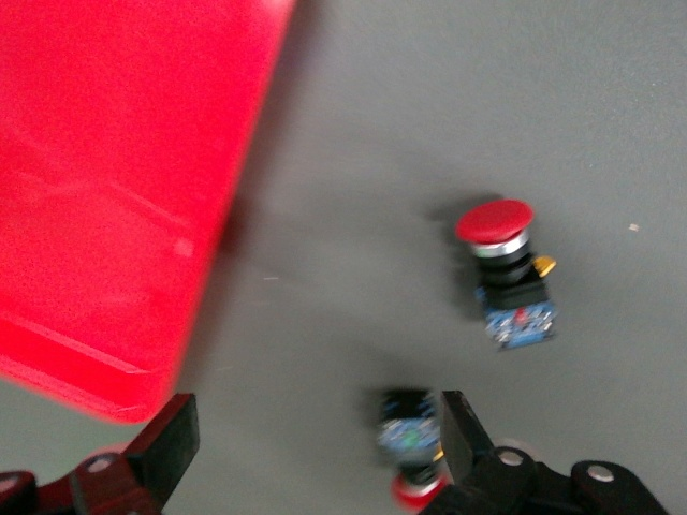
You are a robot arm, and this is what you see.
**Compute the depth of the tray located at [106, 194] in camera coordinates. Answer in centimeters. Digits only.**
26.0

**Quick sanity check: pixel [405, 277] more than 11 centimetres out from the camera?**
Yes

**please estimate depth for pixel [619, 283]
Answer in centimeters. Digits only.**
23.8

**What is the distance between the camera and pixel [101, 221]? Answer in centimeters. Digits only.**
26.8

